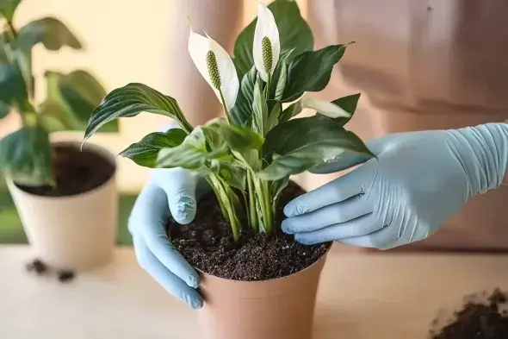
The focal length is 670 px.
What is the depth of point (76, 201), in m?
0.792
